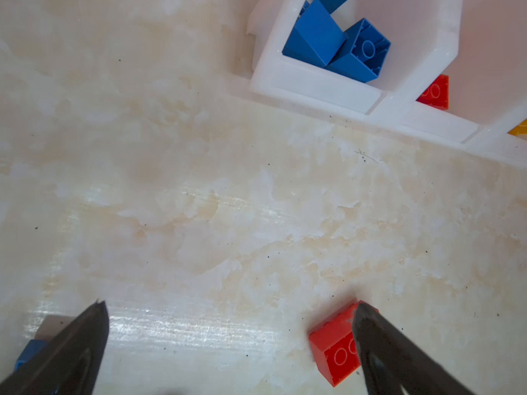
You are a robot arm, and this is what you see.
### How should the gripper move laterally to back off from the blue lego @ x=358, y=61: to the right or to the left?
left

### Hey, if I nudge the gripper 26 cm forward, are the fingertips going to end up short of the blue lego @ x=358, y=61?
nope

